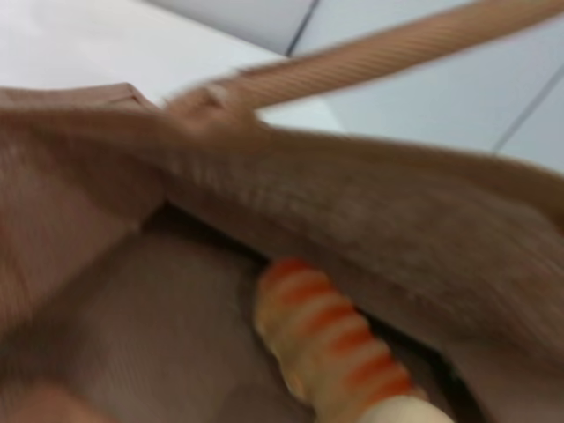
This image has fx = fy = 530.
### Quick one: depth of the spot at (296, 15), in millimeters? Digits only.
801

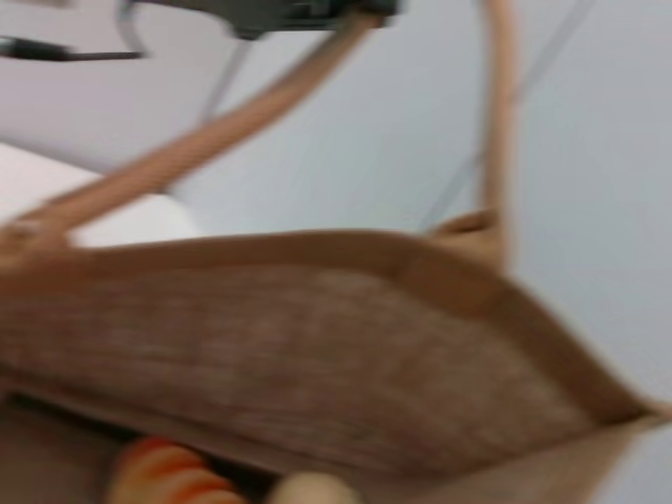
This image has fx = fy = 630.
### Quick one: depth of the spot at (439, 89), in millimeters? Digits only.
578

